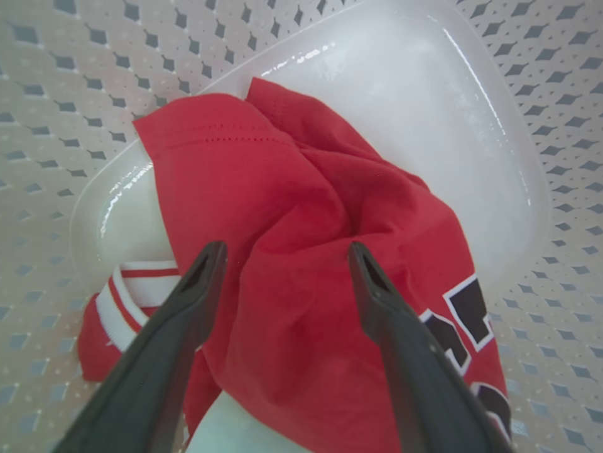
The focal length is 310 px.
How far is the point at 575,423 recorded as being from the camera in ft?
0.349

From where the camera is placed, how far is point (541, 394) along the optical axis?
0.395 feet

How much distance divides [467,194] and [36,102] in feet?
0.753

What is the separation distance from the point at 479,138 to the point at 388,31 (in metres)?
0.083

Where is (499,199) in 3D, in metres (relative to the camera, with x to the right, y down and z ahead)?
(0.124, -0.017, 0.194)

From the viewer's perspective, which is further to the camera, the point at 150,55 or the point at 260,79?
the point at 260,79

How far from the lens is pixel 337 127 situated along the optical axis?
14.7 centimetres

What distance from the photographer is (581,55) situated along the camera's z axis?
13.1 centimetres

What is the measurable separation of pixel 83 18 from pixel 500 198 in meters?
0.225

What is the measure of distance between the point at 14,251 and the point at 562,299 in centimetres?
25.5

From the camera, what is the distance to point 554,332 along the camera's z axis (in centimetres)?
13.6

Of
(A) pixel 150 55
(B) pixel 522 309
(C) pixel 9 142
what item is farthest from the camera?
(B) pixel 522 309

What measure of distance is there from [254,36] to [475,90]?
125 millimetres

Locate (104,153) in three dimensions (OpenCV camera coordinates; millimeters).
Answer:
(-98, -37, 146)

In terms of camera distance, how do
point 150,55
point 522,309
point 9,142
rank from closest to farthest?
point 9,142
point 150,55
point 522,309

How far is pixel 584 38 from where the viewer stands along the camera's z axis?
12.7 centimetres

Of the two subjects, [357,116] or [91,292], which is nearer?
[91,292]

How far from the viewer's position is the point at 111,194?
0.155 meters

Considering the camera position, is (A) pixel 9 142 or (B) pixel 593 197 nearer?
(A) pixel 9 142

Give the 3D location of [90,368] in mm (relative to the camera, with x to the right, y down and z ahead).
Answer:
(-96, 65, 128)

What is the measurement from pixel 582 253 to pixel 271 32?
191 millimetres

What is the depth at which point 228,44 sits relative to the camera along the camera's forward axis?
0.492 feet

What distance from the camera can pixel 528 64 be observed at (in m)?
0.150
